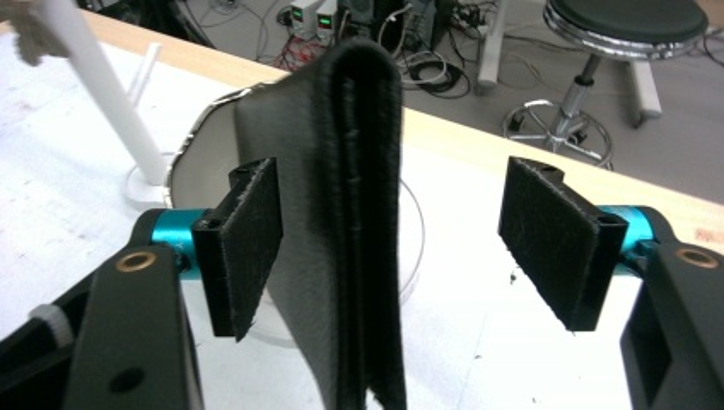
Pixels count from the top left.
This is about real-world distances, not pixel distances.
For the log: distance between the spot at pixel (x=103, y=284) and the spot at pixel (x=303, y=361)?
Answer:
187 millimeters
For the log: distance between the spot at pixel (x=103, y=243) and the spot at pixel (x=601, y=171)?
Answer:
443 millimeters
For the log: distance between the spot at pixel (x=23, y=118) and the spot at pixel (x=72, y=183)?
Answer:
131 millimeters
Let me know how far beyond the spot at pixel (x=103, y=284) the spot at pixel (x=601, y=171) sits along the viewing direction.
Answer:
296 millimeters
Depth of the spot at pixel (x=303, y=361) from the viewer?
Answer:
229 millimeters
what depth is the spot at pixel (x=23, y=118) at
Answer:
381 millimeters
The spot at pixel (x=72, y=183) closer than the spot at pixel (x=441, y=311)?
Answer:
no
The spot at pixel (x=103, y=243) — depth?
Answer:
285 millimeters
